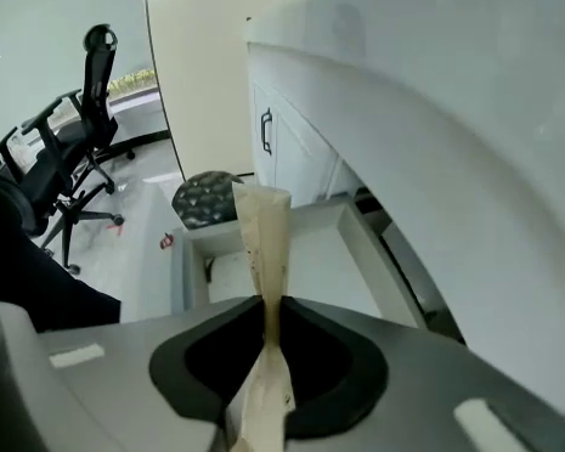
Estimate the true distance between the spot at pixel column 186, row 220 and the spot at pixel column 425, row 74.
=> 0.788 m
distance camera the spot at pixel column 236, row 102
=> 0.858 m
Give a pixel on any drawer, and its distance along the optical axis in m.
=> column 317, row 264, 0.264 m
